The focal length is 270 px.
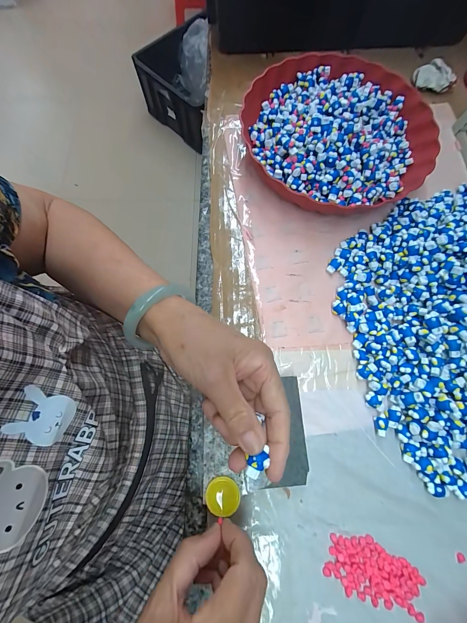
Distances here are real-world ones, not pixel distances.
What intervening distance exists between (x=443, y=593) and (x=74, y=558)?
356mm

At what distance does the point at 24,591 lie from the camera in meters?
0.171

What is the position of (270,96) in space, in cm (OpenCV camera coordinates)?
(5.1, -29.9, 37.2)

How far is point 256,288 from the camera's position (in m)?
0.319

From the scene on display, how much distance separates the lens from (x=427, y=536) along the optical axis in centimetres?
25.3

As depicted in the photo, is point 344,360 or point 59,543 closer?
point 59,543

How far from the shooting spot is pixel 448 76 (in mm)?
424

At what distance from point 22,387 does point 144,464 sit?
196mm

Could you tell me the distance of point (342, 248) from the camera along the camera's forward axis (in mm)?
332

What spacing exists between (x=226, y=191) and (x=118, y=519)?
0.412 meters

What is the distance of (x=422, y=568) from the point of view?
0.810 feet

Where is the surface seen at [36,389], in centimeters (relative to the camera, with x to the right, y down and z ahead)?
(-13.2, 5.2, 17.8)

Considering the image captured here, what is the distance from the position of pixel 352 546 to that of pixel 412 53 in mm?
744

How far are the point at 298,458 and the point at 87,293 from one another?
259 millimetres

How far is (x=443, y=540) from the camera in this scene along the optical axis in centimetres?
25.2

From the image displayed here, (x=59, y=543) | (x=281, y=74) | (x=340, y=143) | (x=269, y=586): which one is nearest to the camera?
(x=59, y=543)

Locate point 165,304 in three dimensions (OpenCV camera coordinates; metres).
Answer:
(-0.053, -0.006, 0.207)

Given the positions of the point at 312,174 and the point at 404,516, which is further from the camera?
the point at 312,174

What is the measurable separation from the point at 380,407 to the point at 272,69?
1.490 ft

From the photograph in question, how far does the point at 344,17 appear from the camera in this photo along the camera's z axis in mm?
429

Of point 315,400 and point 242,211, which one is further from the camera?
point 242,211

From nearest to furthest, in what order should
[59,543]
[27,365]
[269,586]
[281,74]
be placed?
[27,365] → [59,543] → [269,586] → [281,74]

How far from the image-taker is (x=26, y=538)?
16.6 centimetres
